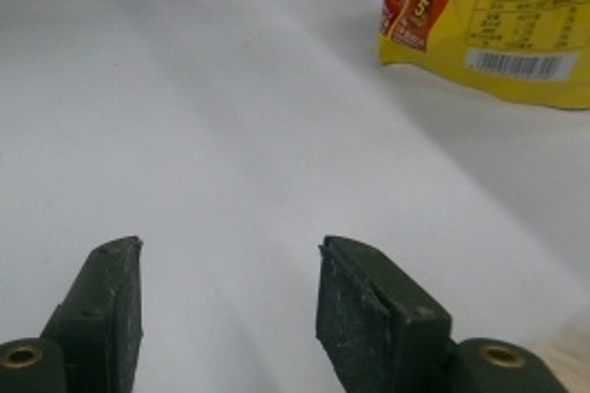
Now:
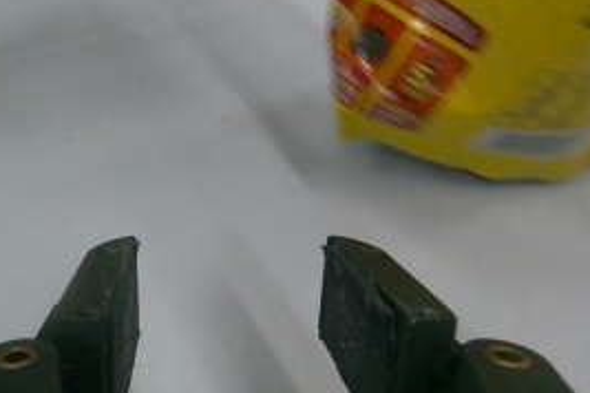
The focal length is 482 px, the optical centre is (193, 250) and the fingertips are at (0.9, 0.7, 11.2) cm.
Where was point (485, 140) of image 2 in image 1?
[471, 59]
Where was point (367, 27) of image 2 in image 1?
out of view
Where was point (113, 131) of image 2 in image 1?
[158, 52]
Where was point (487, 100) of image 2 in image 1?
[458, 24]
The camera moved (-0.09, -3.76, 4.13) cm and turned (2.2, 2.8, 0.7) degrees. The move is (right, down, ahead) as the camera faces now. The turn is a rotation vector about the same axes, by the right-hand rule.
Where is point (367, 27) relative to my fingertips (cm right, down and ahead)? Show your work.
Match in image 1: out of view, so can't triangulate
Depth by eye ≈ 13.9 cm
Right of the camera = (x - centre x) × depth / focal length = (367 - 193) × 13.9 / 482 = 5.0 cm
Down from the camera = (y - centre y) × depth / focal length = (27 - 250) × 13.9 / 482 = -6.4 cm
From the fingertips = (right, down, depth) - fingertips = (5.0, -6.4, 13.9) - (0.9, 0.7, 11.2) = (4.1, -7.1, 2.7) cm
Would the fingertips close on that exact spot? no
